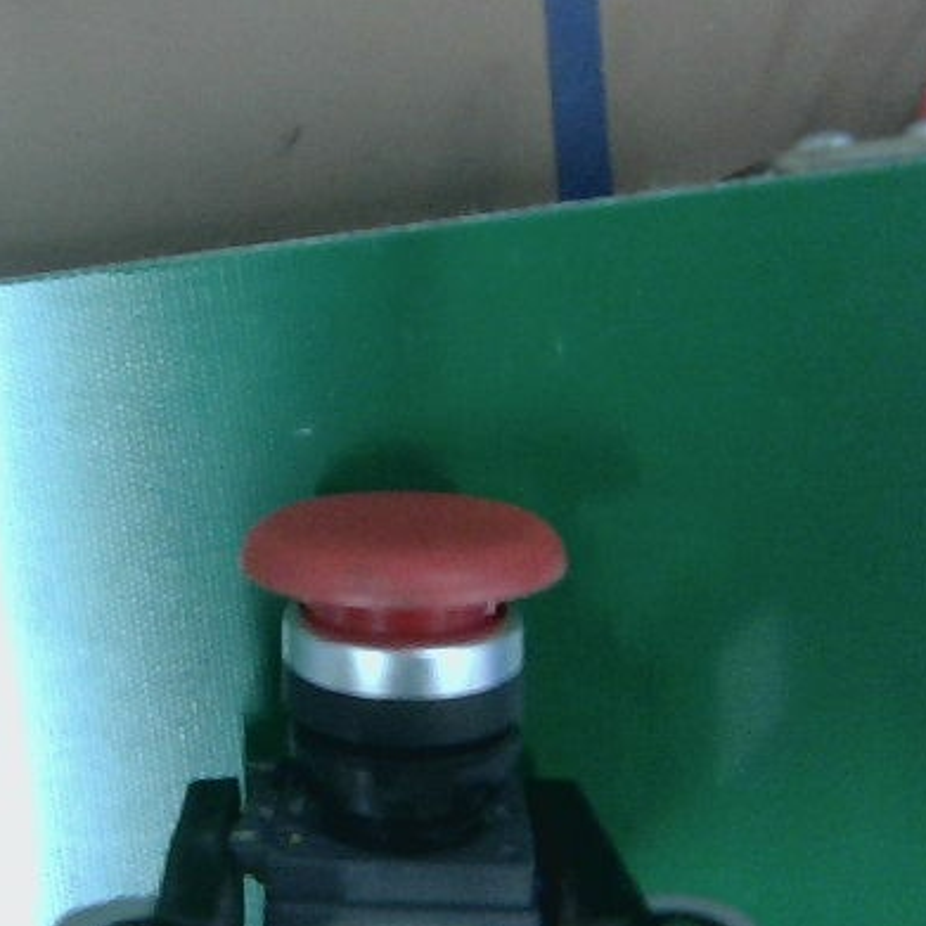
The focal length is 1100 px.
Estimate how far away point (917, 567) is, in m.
0.150
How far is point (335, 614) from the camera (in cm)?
13.6
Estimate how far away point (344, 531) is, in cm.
13.6
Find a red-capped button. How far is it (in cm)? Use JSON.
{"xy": [382, 567], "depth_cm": 12.9}
